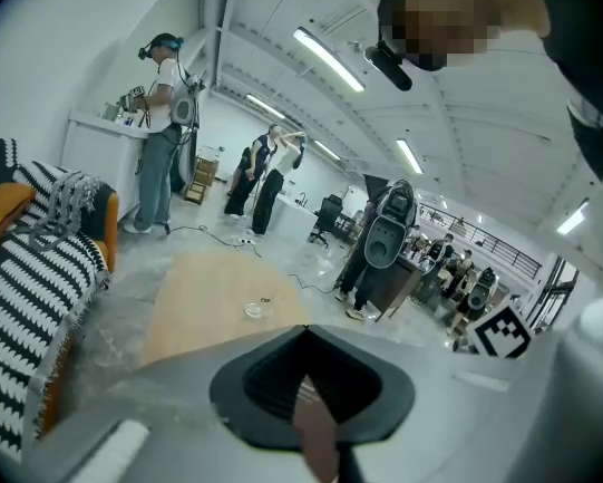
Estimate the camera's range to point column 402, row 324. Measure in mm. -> 1882
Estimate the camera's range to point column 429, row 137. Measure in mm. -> 2169
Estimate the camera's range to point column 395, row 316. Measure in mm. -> 1988
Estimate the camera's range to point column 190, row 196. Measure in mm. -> 2135
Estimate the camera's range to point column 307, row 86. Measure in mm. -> 2543
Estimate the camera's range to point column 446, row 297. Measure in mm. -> 3475
